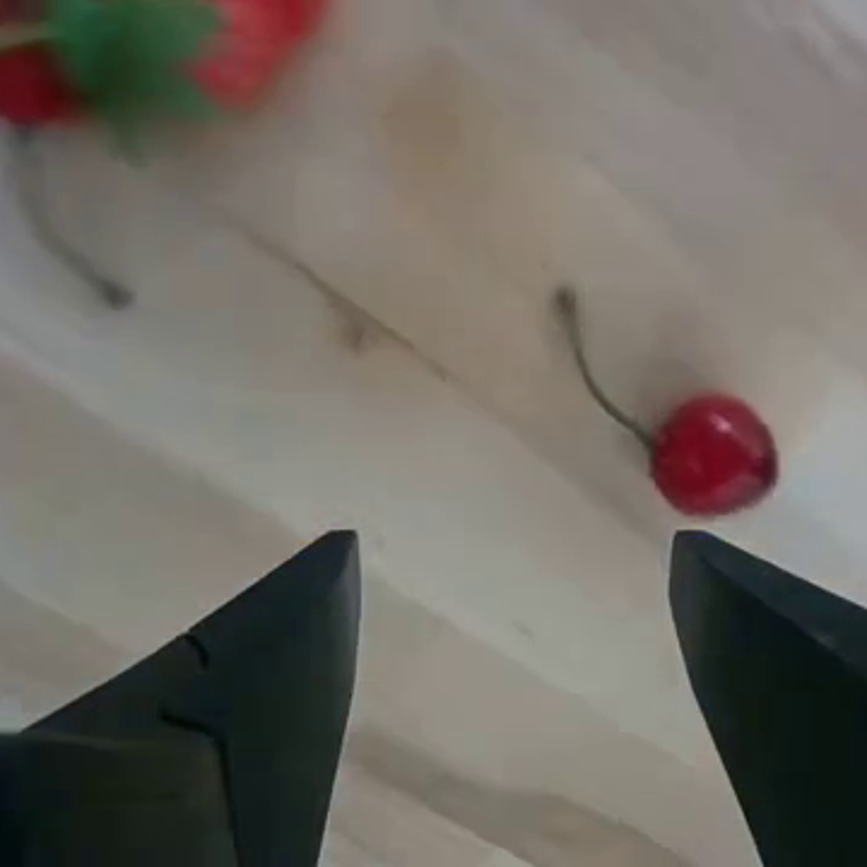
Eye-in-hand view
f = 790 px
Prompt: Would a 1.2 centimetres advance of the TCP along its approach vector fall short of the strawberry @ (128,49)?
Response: Yes.

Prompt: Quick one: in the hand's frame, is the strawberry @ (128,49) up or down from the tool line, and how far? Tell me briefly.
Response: I'd say 6.7 centimetres up.

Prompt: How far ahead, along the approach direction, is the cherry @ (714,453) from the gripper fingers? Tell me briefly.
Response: Still 3.5 centimetres.

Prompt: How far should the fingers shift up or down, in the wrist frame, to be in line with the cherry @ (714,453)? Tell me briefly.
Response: Shift 0.2 centimetres up to line up.

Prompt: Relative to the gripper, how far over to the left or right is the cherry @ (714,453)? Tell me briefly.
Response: Probably 3.5 centimetres to the right.

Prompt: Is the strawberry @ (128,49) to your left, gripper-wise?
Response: Yes.

